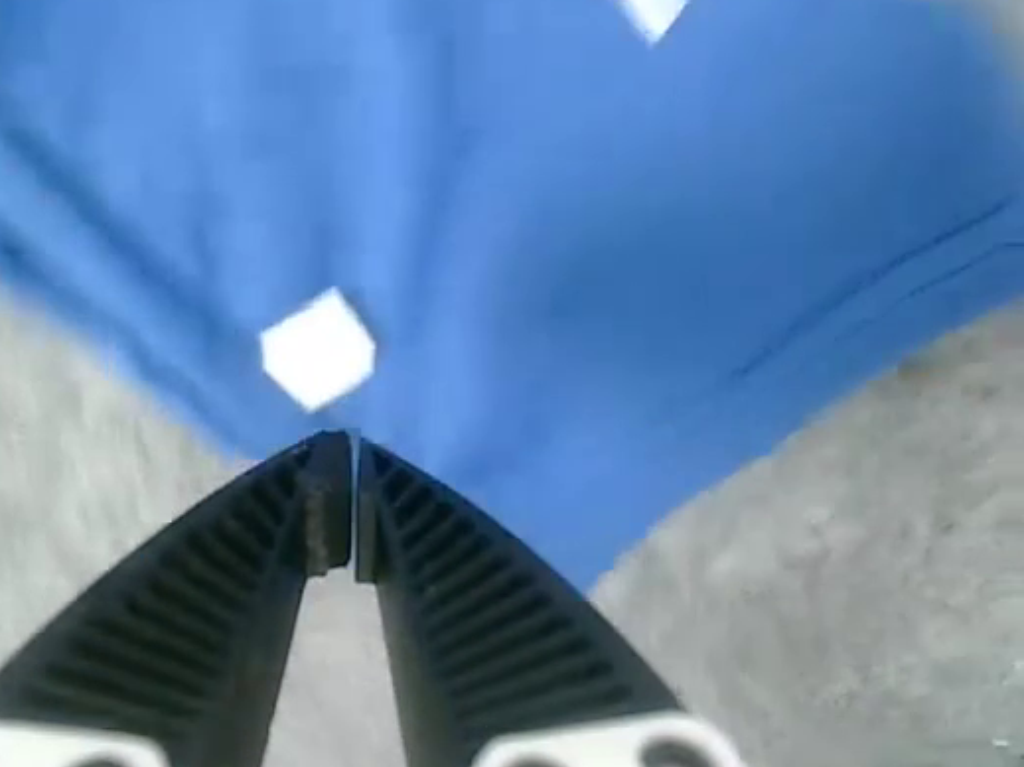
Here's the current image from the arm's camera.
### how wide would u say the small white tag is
About 21 millimetres.

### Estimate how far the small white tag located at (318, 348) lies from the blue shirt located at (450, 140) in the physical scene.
About 47 millimetres.

